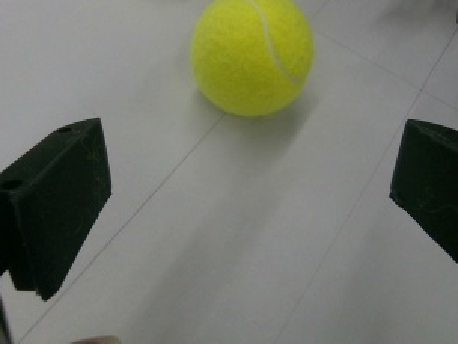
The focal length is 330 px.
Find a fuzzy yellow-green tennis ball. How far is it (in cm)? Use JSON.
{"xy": [250, 46], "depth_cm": 14.8}
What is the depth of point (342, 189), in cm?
18.4
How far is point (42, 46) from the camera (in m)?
0.211
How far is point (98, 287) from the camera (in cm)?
15.2
